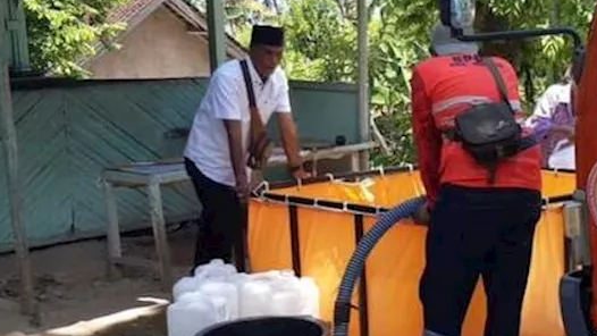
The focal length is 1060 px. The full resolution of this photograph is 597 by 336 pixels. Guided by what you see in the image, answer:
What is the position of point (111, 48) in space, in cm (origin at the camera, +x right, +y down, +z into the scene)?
(-300, -195, 1783)

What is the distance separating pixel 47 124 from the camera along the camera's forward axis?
28.2 feet

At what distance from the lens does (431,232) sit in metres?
4.46

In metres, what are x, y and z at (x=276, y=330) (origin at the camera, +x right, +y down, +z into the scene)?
(-0.10, 0.76, 5.00)

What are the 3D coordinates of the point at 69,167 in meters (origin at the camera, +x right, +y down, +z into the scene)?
(-1.79, 0.00, 8.72)

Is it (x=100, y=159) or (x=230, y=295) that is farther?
(x=100, y=159)

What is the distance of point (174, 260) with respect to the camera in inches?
324

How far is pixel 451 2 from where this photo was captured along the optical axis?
149 inches

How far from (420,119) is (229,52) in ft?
23.0

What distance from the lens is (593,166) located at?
11.7ft

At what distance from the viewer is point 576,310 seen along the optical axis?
12.4ft

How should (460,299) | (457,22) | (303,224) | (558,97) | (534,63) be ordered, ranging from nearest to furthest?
(457,22)
(460,299)
(303,224)
(558,97)
(534,63)

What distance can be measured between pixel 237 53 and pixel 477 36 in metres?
7.81

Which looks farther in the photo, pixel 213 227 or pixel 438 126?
pixel 213 227

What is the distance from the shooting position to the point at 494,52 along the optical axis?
32.9ft

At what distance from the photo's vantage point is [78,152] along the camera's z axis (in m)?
8.80

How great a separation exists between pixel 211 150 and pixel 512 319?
2317 mm

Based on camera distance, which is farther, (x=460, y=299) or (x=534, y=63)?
(x=534, y=63)

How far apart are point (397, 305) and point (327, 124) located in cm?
473

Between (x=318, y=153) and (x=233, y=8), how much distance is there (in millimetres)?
13211

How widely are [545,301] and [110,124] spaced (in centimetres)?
481

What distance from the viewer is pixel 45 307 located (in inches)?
276

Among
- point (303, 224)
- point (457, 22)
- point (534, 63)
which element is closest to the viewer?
point (457, 22)
